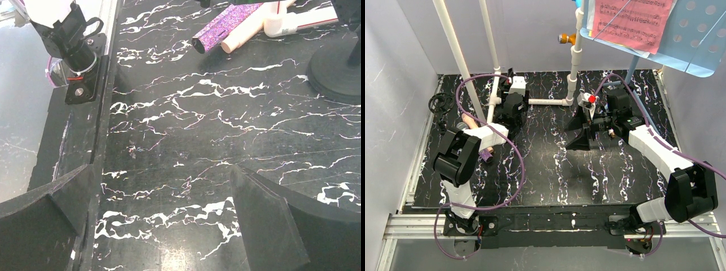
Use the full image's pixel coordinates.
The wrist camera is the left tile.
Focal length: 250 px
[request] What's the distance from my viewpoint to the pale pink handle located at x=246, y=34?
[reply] 44.2 cm or so.
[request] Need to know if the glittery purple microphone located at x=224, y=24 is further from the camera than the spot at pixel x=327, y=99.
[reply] Yep
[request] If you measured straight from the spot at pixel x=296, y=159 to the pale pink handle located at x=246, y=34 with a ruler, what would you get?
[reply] 23.7 cm
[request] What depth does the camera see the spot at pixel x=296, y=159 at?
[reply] Depth: 34.2 cm.
